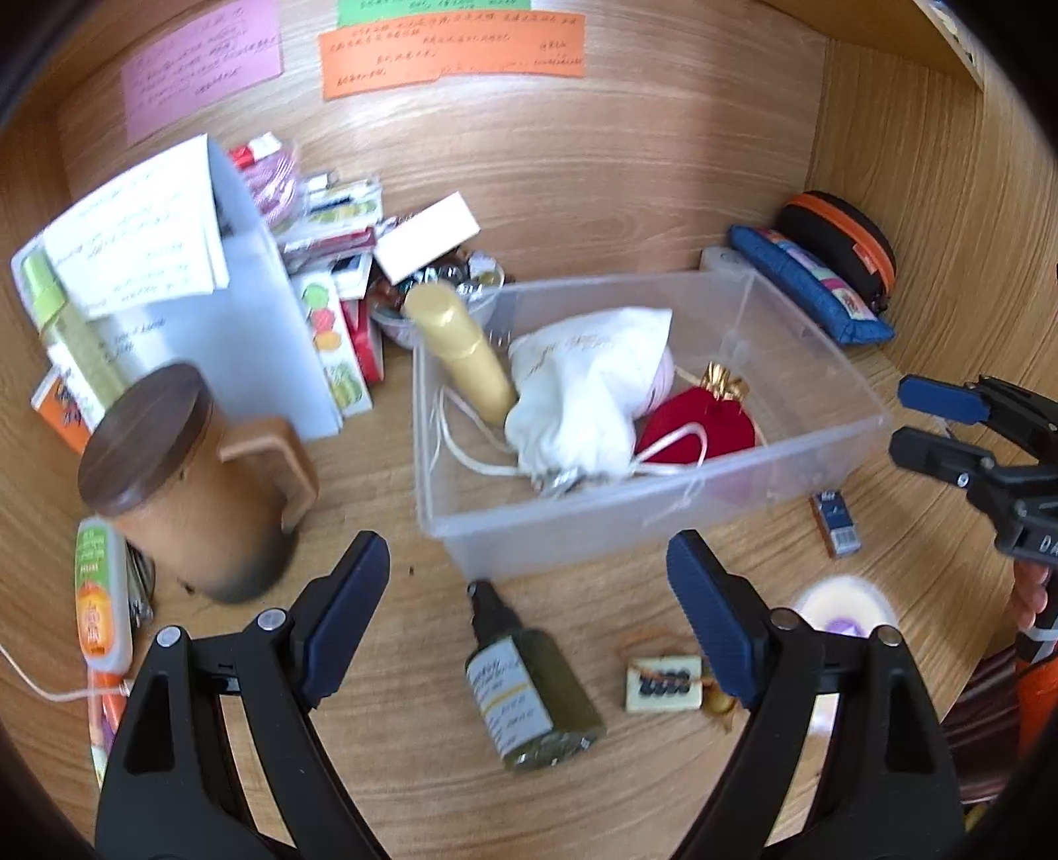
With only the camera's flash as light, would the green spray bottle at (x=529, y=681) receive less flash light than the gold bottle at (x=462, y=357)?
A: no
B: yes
A
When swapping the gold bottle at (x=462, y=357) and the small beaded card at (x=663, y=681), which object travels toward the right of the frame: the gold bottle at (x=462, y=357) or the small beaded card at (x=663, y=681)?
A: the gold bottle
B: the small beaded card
A
